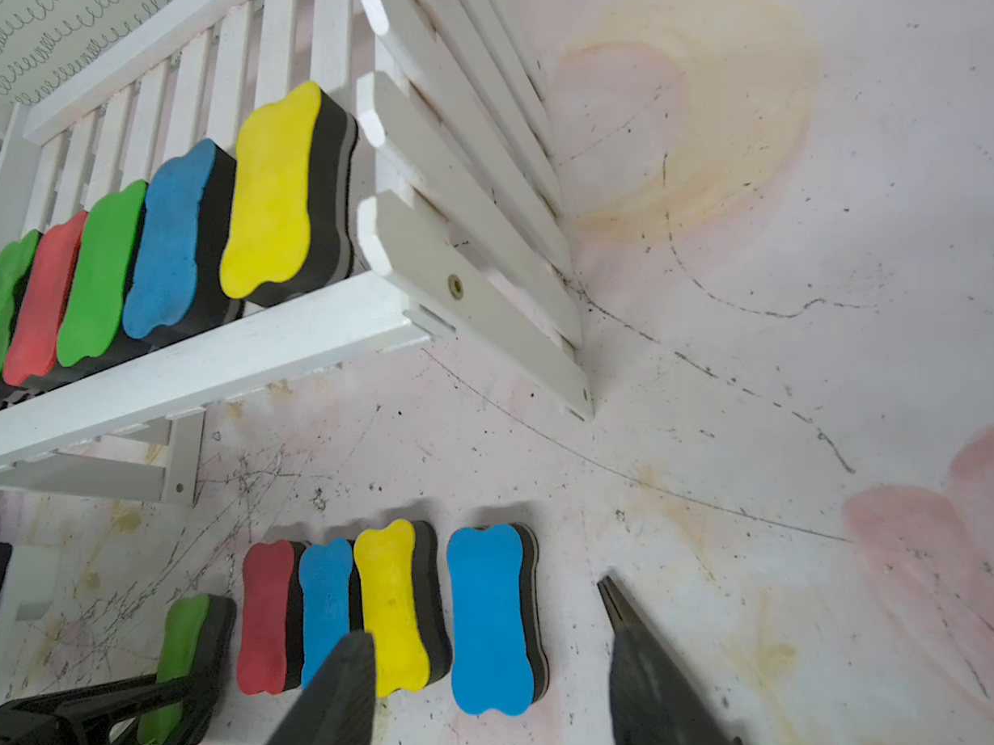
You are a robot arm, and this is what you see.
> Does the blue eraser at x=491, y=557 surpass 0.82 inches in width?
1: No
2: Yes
2
